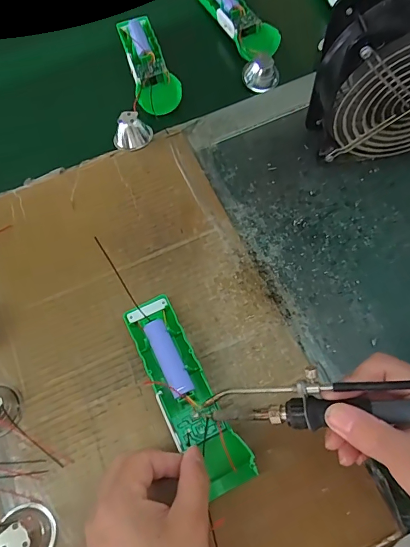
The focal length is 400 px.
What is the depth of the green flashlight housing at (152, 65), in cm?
47.5
